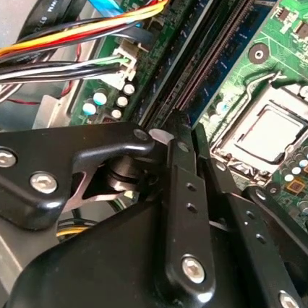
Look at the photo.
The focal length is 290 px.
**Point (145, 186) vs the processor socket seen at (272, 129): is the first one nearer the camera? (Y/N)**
Y

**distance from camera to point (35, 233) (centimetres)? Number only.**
7.2

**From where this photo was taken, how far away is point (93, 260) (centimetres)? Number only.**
6.6

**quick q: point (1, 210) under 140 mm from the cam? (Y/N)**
Y

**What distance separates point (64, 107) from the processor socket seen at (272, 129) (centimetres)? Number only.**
13.6

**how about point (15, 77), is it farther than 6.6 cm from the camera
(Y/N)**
Y

